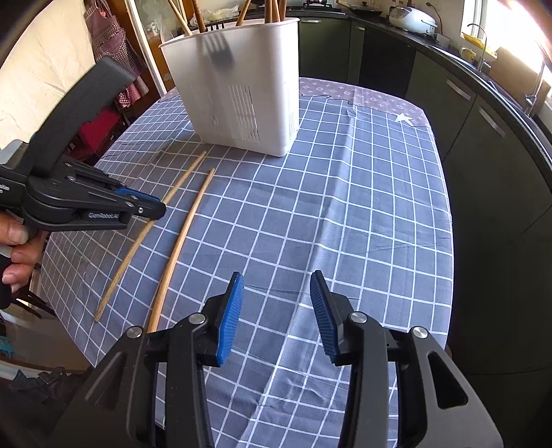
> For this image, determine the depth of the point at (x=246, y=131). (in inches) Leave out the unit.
8.7
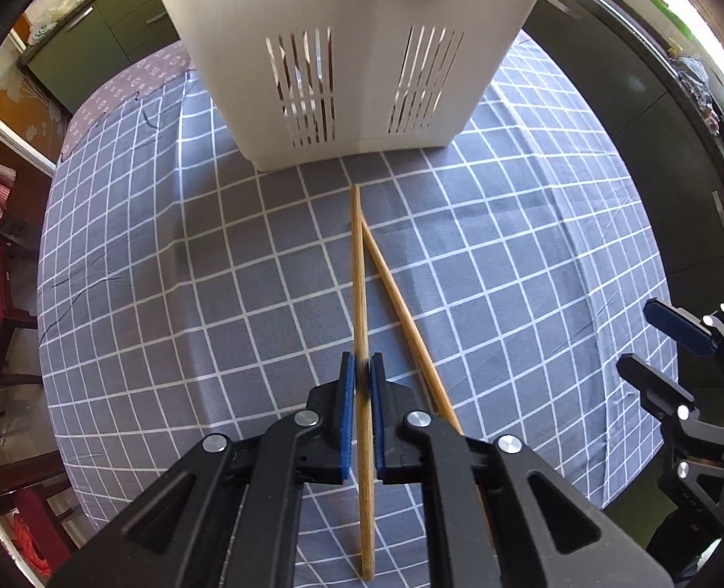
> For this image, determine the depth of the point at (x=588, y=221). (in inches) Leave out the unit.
6.6
